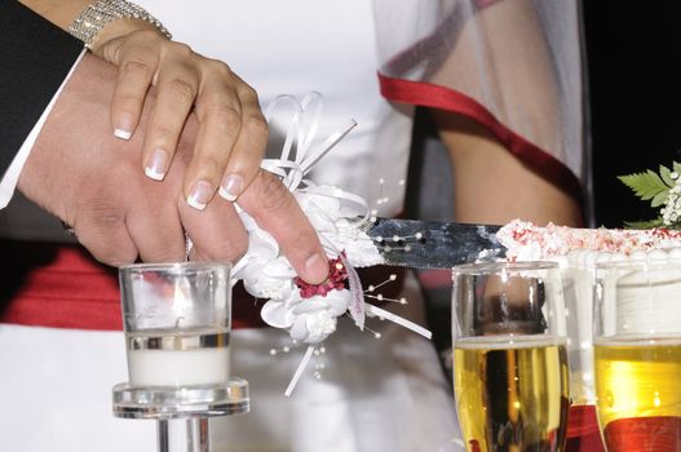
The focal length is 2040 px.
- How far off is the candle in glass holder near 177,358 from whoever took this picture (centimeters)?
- About 103.4 cm
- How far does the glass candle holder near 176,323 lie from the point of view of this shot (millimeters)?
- About 1038 mm
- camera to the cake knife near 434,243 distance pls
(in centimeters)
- About 119.6 cm
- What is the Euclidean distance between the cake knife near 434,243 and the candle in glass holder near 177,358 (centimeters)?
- About 22.0 cm
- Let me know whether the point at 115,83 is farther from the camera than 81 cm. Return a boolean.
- True
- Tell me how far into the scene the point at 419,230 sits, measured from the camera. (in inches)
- About 46.9 in
